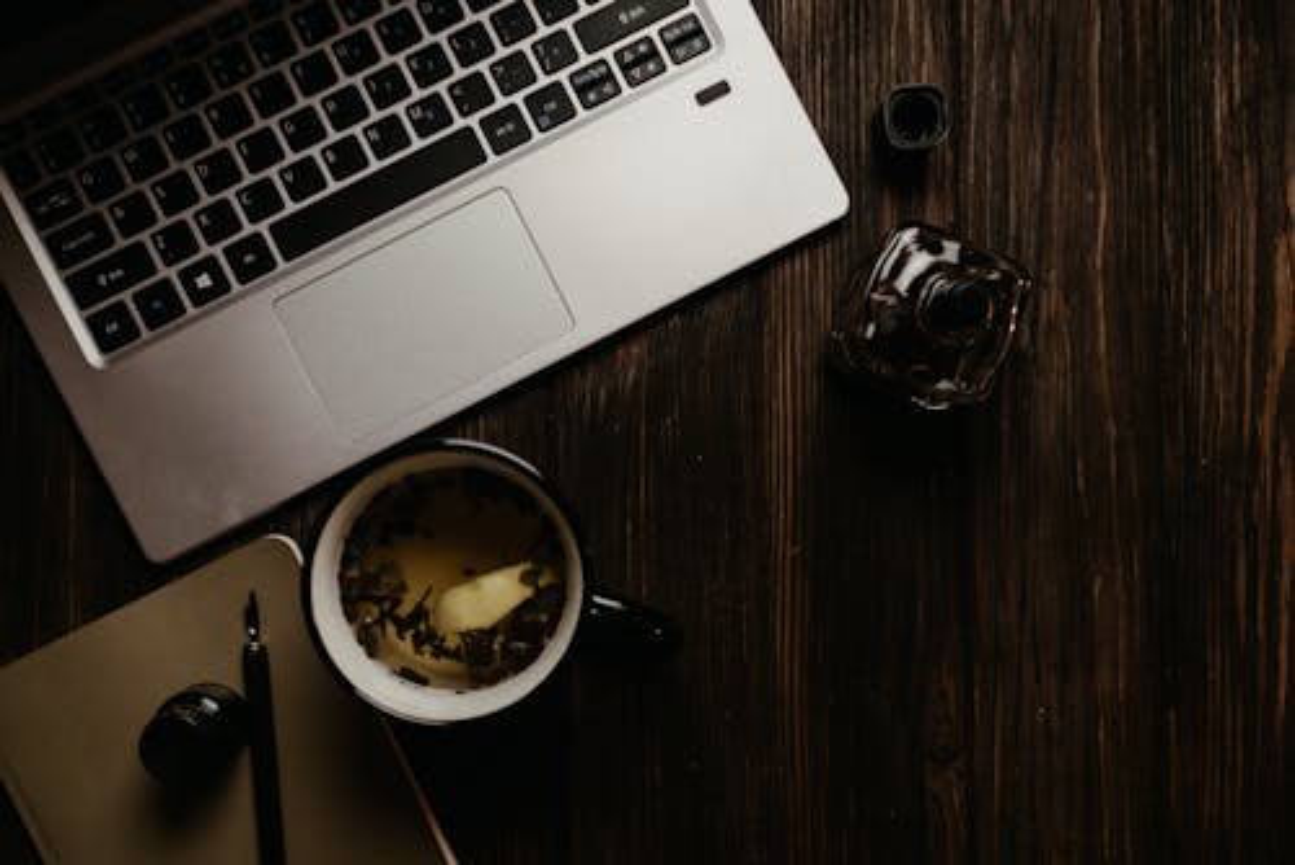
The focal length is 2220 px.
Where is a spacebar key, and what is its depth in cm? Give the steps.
Location: (376, 192)
Edge pixels: (275, 244), (480, 143)
Apparent size = √((480 − 275)² + (244 − 143)²) = 229 px
Physical size ≈ 8.1 cm
Distance = focal length × physical size ÷ apparent size = 2220 × 8.1 ÷ 229 = 78.5 cm
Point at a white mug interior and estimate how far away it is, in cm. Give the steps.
Location: (382, 674)
Edge pixels: (387, 710), (493, 449)
Apparent size = √((493 − 387)² + (710 − 449)²) = 282 px
Physical size ≈ 9.3 cm
Distance = focal length × physical size ÷ apparent size = 2220 × 9.3 ÷ 282 = 73.2 cm
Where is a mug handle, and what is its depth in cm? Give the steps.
Location: (628, 628)
Edge pixels: (581, 617), (679, 640)
Apparent size = √((679 − 581)² + (640 − 617)²) = 101 px
Physical size ≈ 3.4 cm
Distance = focal length × physical size ÷ apparent size = 2220 × 3.4 ÷ 101 = 74.7 cm
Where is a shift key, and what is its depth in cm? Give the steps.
Location: (112, 275)
Edge pixels: (73, 296), (151, 257)
Apparent size = √((151 − 73)² + (296 − 257)²) = 87 px
Physical size ≈ 3.0 cm
Distance = focal length × physical size ÷ apparent size = 2220 × 3.0 ÷ 87 = 76.6 cm
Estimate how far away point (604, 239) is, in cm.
78.9
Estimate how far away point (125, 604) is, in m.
0.790
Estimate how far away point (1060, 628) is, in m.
0.800
